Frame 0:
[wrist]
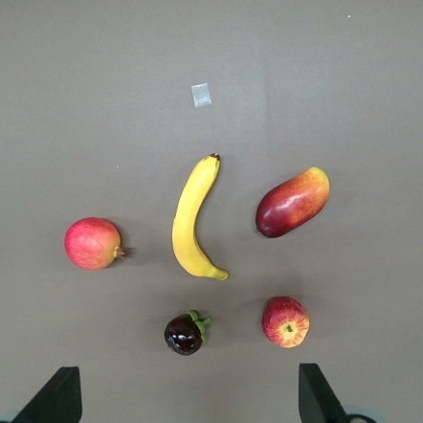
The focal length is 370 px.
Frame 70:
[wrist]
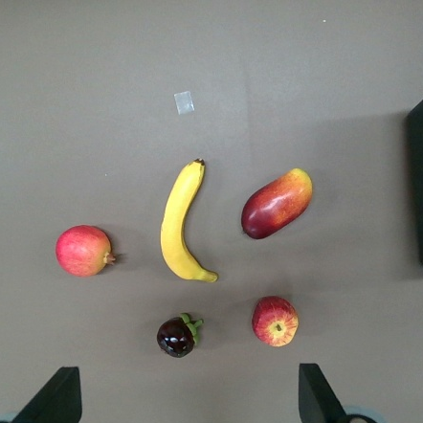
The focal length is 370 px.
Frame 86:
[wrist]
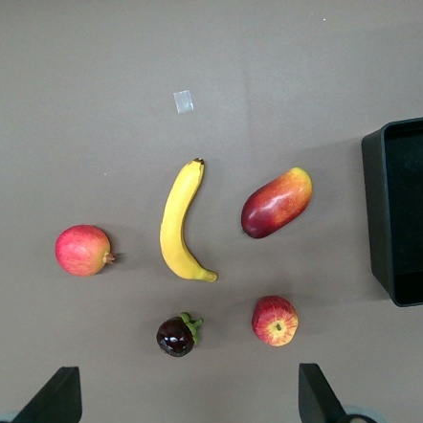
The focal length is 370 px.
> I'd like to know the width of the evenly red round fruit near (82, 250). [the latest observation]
0.079 meters
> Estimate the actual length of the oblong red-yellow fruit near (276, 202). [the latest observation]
0.114 meters
